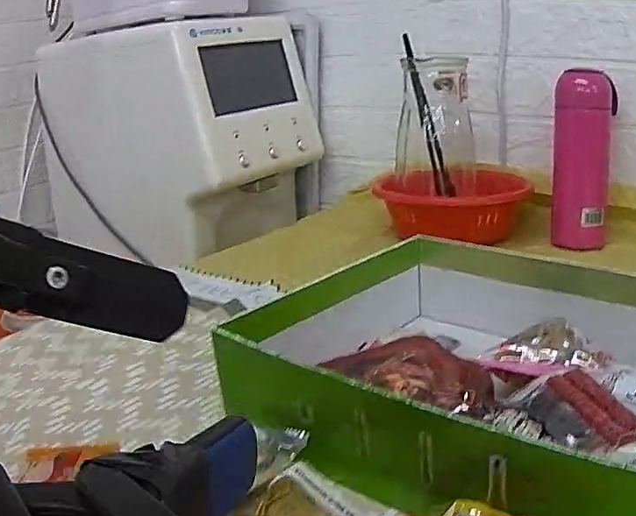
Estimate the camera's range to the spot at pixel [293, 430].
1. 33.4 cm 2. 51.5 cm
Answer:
1. 33.4 cm
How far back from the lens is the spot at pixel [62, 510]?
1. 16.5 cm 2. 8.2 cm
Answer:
2. 8.2 cm
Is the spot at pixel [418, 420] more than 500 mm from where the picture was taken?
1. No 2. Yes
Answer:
1. No
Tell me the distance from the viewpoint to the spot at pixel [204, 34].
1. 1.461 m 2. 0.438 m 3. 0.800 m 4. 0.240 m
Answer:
3. 0.800 m
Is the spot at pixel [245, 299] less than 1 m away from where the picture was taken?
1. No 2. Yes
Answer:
2. Yes
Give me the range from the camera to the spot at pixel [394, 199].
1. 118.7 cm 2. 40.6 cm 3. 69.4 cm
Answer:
3. 69.4 cm
